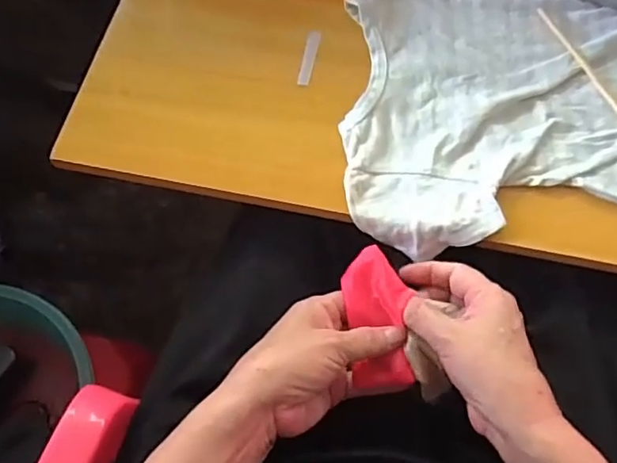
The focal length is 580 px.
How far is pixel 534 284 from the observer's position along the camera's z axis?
17.58 inches

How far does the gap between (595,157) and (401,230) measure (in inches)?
6.60

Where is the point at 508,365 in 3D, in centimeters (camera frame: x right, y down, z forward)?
(12.1, 8.0, 35.0)

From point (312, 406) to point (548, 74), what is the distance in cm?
34.2

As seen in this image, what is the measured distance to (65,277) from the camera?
36.94 inches

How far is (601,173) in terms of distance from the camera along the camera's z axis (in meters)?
0.456

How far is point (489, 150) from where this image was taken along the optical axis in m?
0.464

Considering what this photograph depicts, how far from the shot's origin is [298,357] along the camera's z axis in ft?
1.184

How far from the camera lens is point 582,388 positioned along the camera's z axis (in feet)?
1.405

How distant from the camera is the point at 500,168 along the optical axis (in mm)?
451

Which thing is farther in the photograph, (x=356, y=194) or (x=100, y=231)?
(x=100, y=231)

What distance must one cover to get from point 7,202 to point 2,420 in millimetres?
455

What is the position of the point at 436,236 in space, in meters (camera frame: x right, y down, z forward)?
(0.096, 0.004, 0.437)

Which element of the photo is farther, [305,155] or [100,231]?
[100,231]

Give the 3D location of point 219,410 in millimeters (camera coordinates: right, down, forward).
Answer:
(-52, 106, 344)

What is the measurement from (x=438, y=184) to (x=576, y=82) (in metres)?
0.162

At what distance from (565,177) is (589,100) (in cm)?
8.5

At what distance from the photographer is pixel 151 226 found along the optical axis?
3.351 ft

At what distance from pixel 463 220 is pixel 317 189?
0.113 m

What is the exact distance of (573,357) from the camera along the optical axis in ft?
1.424

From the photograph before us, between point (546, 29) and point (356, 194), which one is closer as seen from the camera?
point (356, 194)

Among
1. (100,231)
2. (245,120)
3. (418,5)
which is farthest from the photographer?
(100,231)

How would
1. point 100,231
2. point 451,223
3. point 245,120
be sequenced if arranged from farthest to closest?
point 100,231
point 245,120
point 451,223
